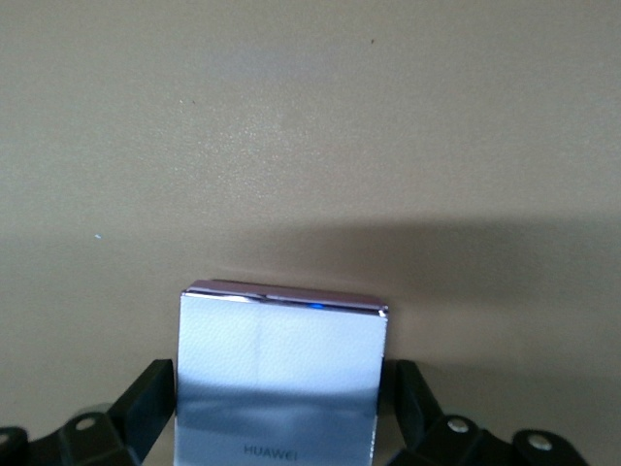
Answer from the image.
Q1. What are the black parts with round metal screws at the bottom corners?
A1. The gripper's fingers

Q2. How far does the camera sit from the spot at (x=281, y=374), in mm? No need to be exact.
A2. Approximately 131 millimeters.

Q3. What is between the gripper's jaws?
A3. A pale, silvery-blue HUAWEI device or case

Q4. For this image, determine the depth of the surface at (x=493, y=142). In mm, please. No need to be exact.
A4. Approximately 131 millimeters.

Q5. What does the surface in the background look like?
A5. A plain, beige-grey surface

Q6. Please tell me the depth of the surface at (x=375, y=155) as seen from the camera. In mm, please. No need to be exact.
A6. Approximately 137 millimeters.

